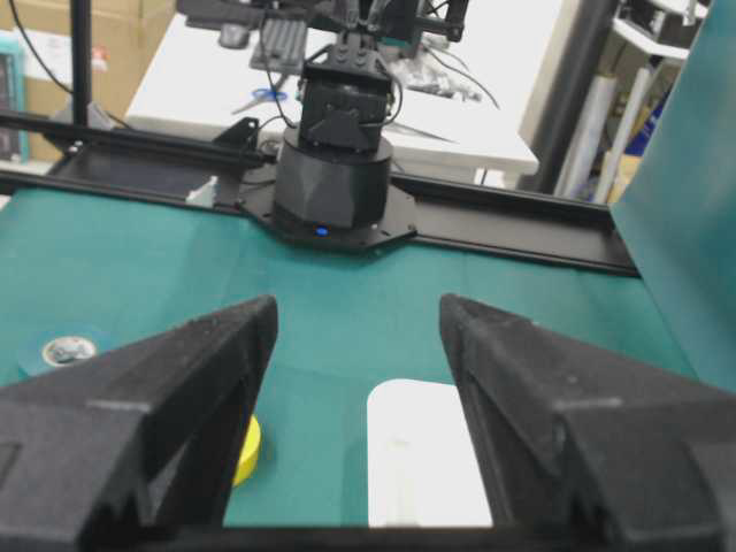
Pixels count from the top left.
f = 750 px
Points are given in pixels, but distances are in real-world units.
<question>Distance between the spot at pixel column 281, row 291 and the spot at pixel column 414, row 261 please
A rough figure will do. Spell it out.</question>
<answer>Seventeen centimetres</answer>
<question>So how far away from us is the spot at pixel column 281, row 291 in this picture? A rough figure will do. Spell it out.</question>
<answer>Seventy-one centimetres</answer>
<question>As seen in the photo, which lies farther from the camera: the spot at pixel column 83, row 60 or the spot at pixel column 89, row 507?</question>
<answer>The spot at pixel column 83, row 60</answer>
<question>Where along the depth axis is the spot at pixel column 414, row 261, counting from the camera? A rough figure will do. Spell it out.</question>
<answer>Eighty-one centimetres</answer>
<question>which of the spot at pixel column 197, row 354 and the spot at pixel column 319, row 113 does the camera see from farther away</question>
<answer>The spot at pixel column 319, row 113</answer>
<question>What's the z-distance of the spot at pixel column 669, row 185 from the camera? A rough figure will do. Spell it out.</question>
<answer>Eighty-four centimetres</answer>
<question>What distance is there between the spot at pixel column 319, row 113 and the spot at pixel column 89, row 507? A rough figure will do. Spell it out.</question>
<answer>Seventy-three centimetres</answer>
